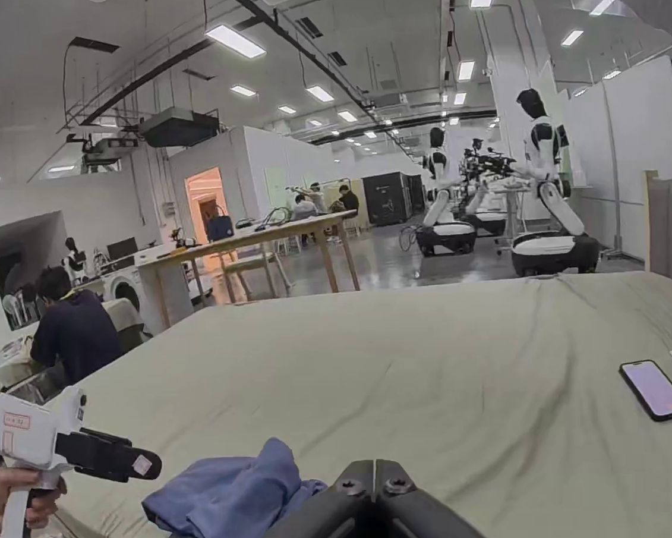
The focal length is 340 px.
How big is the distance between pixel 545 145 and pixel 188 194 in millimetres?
7852

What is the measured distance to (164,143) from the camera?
6.735 m

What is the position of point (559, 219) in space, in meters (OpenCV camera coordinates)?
(1.713, -0.445, 2.233)

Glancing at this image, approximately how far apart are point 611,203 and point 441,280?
1989 millimetres

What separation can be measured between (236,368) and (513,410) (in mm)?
661

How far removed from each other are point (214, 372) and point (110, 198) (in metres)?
8.091

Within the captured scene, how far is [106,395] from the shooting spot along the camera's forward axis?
82.4cm

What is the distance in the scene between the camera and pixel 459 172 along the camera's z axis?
390.3cm

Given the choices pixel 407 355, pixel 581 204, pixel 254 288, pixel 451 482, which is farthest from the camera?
pixel 254 288

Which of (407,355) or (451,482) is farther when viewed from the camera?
(407,355)

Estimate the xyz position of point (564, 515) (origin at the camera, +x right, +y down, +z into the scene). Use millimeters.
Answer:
(242, 259, 234)

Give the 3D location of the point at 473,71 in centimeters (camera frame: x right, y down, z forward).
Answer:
(294.6, -467.3, 654.1)

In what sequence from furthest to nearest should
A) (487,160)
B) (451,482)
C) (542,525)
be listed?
1. (487,160)
2. (451,482)
3. (542,525)

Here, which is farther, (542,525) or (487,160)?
(487,160)

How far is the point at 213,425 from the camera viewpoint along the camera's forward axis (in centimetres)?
57.3

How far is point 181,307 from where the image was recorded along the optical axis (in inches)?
118.50

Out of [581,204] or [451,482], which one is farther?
[581,204]

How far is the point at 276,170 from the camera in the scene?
816.6 centimetres

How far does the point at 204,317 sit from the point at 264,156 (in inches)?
275.51

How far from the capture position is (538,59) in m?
4.518

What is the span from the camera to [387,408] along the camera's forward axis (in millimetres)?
529

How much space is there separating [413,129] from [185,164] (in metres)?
5.742

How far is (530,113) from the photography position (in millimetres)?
2197
